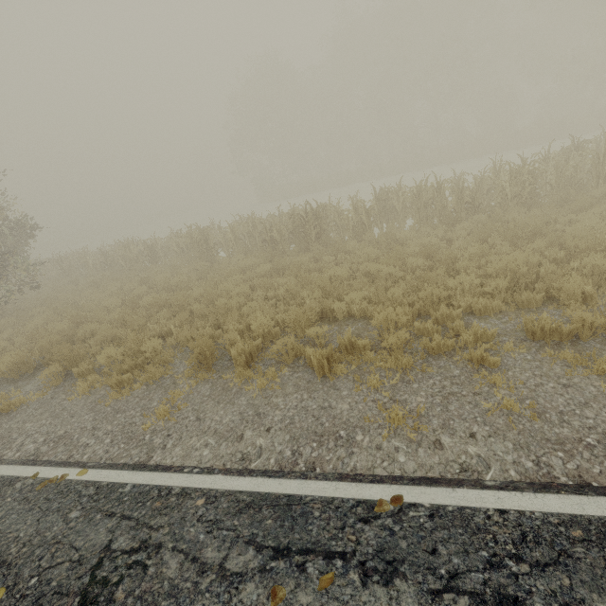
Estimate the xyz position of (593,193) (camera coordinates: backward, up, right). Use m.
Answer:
(-8.97, 3.24, 8.59)

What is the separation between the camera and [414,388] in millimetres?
4219

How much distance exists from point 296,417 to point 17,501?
146 inches

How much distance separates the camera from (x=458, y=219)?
940 cm

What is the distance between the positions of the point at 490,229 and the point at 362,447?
7654 millimetres

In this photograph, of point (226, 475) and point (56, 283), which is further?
point (56, 283)

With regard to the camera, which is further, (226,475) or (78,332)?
(78,332)

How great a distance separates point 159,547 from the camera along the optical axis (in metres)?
2.91

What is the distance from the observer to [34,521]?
353cm

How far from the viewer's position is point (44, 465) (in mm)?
4445

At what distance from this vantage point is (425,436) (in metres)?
3.52

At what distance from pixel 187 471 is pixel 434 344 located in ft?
12.7

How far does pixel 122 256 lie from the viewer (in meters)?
18.0

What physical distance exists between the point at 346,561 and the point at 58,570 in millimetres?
2803

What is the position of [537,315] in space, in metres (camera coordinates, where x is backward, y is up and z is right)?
(-4.79, -0.20, 3.71)

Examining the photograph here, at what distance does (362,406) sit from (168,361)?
450 cm

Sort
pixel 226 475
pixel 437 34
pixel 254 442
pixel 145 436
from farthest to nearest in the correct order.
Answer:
pixel 437 34 > pixel 145 436 > pixel 254 442 > pixel 226 475

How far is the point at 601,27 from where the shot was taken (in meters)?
23.9

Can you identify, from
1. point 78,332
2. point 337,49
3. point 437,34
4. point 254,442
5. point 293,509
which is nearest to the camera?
point 293,509

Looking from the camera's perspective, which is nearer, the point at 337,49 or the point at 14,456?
the point at 14,456

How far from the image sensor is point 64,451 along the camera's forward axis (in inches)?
188
